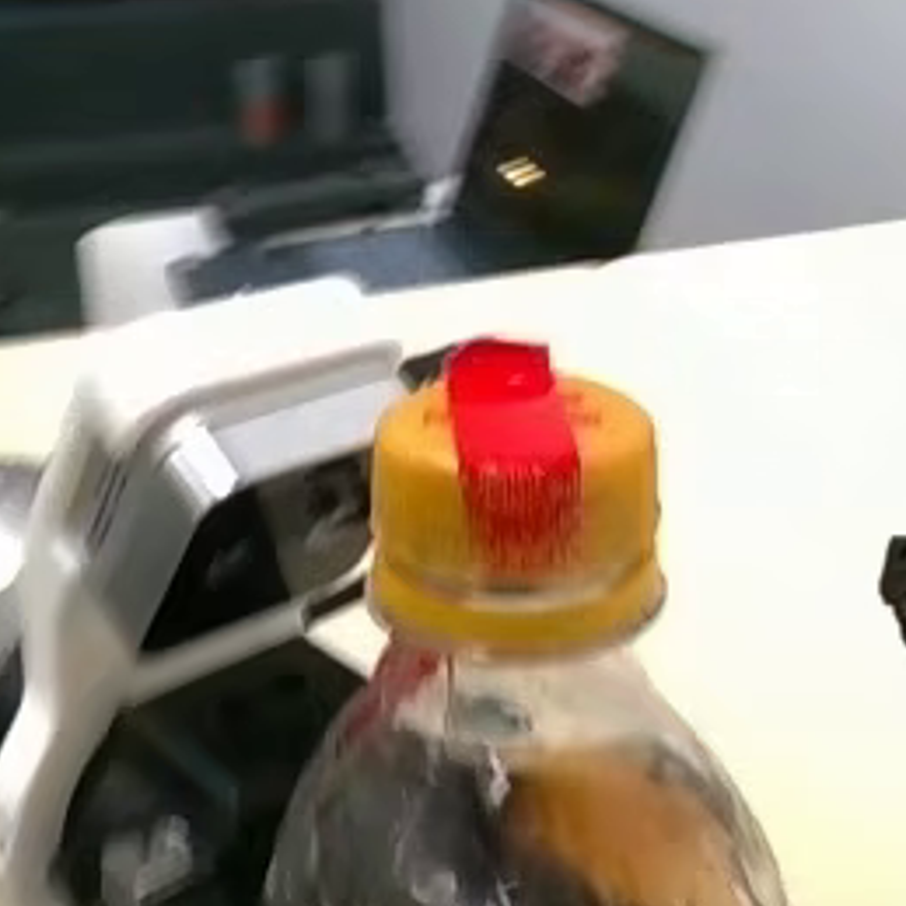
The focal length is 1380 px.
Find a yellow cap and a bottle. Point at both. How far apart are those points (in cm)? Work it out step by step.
Yellow cap: at (571, 582), depth ≈ 13.1 cm
Bottle: at (526, 872), depth ≈ 14.1 cm
Difference in the image plane ≈ 3.1 cm
Depth difference = 14.1 − 13.1 = 1.0 cm
Distance = √(difference in the image plane² + depth difference²) = √(3.1² + 1.0²) = 3.3 cm
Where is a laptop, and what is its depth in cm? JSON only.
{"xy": [620, 110], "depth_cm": 96.8}
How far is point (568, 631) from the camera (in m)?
0.134
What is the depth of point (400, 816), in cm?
14.8
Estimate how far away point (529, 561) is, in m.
0.129
